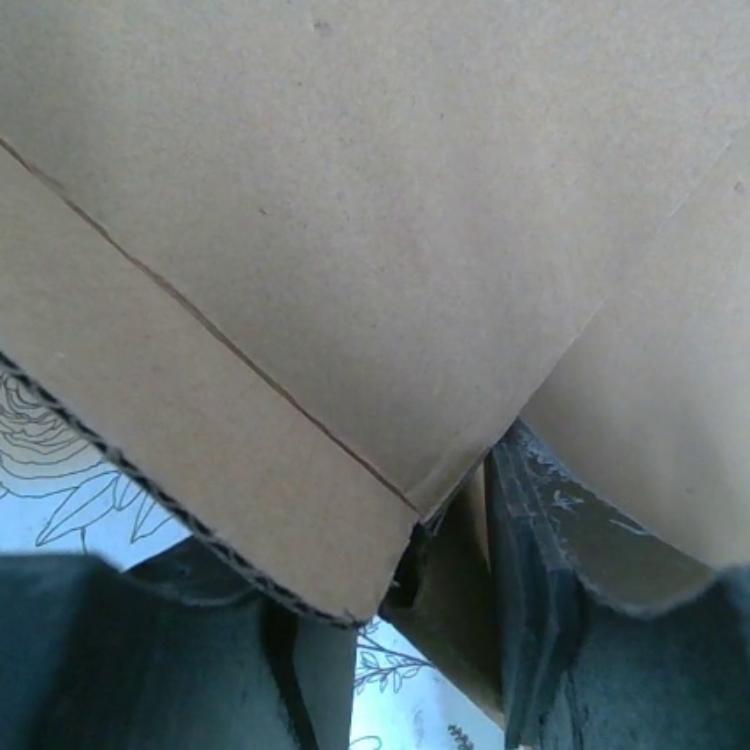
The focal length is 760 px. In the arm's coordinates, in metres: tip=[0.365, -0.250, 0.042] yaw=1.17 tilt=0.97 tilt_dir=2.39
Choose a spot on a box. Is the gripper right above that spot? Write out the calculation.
Box: at (350, 178)
Going straight down, the gripper lands at: (381, 419)
Gap right in the image ≈ -0.027 m
Gap up in the image ≈ 0.043 m
Image right, in the arm's axes = (cos(yaw), sin(yaw)) = (cos(1.17), sin(1.17)) = (0.390, 0.921)
Image up, in the arm's axes = (-sin(yaw), cos(yaw)) = (-0.921, 0.390)
Move = gap right · image right + gap up · image up = -0.027 · (0.390, 0.921) + 0.043 · (-0.921, 0.390) = (-0.050, -0.008) m
Target = tip + move = (0.365, -0.250) + (-0.050, -0.008) = (0.315, -0.258) m
Distance to move = √((-0.050)² + (-0.008)²) = 0.051 m
Lined up (within 0.02 m)? 0.051 ≥ 0.02, so no
